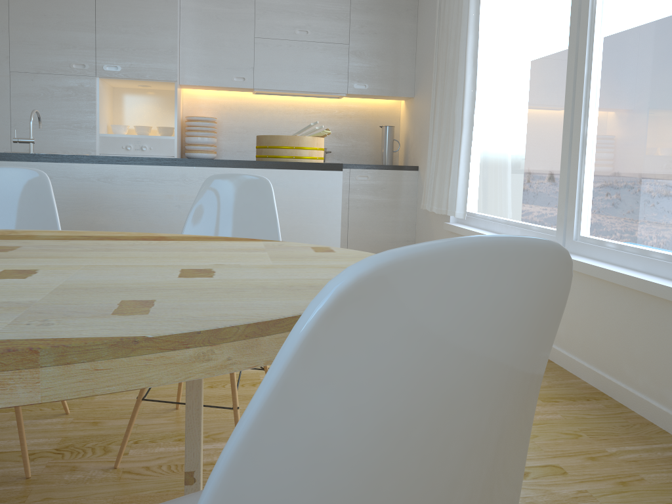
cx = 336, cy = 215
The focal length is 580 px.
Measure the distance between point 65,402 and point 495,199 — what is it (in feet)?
8.92

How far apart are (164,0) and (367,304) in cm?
465

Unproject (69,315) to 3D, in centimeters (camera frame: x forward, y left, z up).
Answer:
(80, 37, -14)

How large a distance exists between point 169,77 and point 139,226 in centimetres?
204

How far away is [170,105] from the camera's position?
5.09 metres

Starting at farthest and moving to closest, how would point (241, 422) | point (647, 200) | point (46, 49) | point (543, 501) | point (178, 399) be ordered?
point (46, 49) > point (647, 200) > point (178, 399) > point (543, 501) > point (241, 422)

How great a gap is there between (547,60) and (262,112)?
9.09 feet

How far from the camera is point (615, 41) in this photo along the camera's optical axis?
2.62 m

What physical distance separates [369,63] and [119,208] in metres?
2.86

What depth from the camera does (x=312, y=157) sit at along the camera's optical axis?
3091 mm

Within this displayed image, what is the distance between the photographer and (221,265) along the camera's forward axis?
1.22 metres

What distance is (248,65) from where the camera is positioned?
15.8ft

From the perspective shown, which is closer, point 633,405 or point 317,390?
point 317,390

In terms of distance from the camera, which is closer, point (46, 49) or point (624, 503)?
point (624, 503)

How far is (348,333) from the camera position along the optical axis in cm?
35

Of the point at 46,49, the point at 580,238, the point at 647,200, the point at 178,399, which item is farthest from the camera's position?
the point at 46,49

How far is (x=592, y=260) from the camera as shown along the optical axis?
2644mm

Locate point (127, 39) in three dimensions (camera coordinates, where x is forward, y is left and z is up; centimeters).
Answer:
(444, 159, 134)

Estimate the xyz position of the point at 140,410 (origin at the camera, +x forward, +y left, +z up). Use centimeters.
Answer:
(219, 74, -73)

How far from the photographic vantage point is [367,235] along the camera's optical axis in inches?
194

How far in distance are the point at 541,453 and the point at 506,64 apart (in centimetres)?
245

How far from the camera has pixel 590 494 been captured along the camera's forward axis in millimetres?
1714
